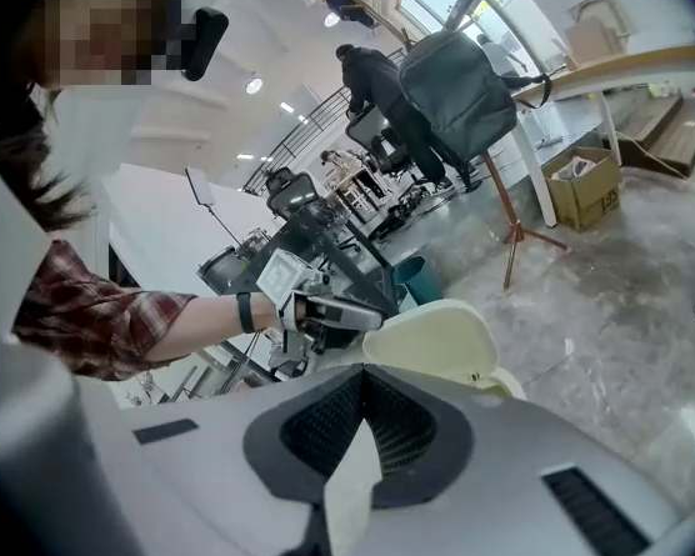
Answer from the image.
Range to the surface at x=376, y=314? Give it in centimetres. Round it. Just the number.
24

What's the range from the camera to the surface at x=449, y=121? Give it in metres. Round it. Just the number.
0.48

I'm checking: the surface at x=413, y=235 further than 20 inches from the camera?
Yes

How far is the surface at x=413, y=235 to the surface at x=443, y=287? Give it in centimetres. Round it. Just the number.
45

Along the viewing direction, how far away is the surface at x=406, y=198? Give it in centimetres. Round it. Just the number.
192

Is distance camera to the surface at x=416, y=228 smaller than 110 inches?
Yes

